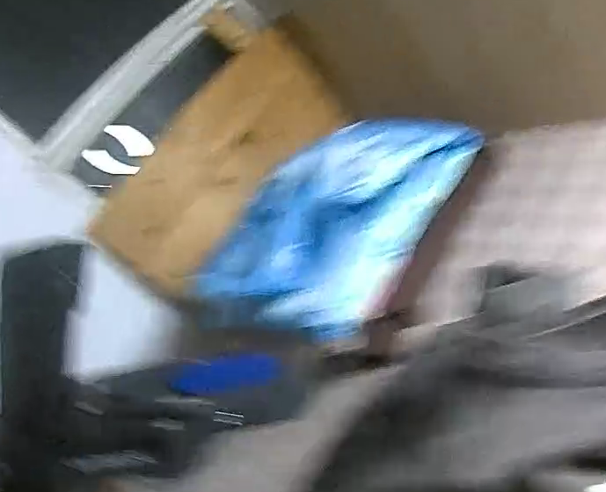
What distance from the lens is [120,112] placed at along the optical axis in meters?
0.743

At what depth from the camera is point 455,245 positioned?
0.456 metres

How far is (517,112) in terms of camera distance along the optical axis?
52.7cm

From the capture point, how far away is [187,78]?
775 millimetres

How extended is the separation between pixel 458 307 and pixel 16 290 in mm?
310

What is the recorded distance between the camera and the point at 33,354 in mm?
182

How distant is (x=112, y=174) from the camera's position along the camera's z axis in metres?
0.737

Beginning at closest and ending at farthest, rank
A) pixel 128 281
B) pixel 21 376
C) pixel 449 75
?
pixel 21 376, pixel 449 75, pixel 128 281

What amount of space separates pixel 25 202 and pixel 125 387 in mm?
623

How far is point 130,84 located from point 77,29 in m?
0.134

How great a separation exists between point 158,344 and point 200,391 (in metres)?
0.617

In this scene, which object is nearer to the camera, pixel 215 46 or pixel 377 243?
pixel 377 243

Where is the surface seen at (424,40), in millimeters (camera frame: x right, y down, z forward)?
(120, -231, 555)

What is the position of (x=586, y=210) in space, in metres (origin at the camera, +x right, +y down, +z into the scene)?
(0.208, -0.036, 0.366)

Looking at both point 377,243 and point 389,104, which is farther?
point 389,104

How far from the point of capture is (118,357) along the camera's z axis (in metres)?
0.742

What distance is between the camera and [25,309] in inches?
7.33

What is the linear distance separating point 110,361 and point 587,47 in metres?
0.705

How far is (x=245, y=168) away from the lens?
0.763 meters

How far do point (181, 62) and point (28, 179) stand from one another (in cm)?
27.2

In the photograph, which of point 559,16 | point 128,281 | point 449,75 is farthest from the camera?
point 128,281

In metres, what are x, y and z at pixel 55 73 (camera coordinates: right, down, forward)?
(-0.367, -0.272, 0.712)
